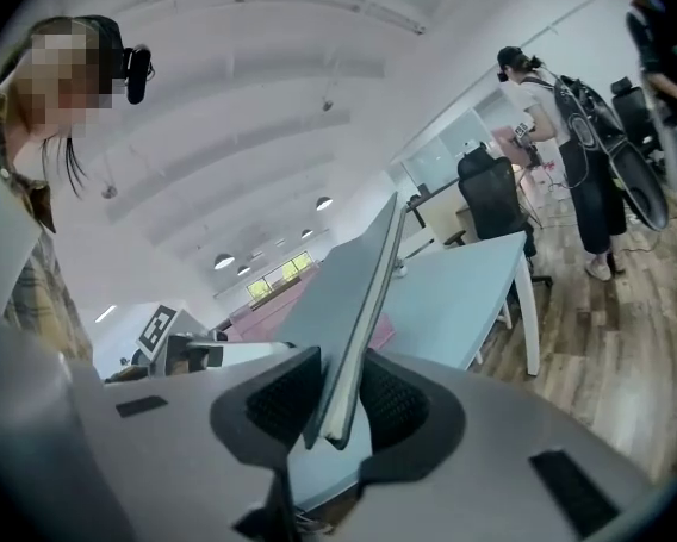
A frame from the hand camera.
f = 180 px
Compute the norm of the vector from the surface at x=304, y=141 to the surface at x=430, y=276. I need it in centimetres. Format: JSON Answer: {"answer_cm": 427.1}
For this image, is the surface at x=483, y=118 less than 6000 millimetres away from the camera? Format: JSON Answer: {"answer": true}
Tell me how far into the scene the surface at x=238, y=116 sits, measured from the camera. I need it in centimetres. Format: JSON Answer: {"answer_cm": 208.8}
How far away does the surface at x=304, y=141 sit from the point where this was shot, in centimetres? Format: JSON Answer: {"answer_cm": 350.6}
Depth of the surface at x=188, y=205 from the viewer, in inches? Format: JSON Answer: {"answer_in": 121.3}
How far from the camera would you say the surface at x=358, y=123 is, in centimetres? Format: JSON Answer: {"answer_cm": 351.9}
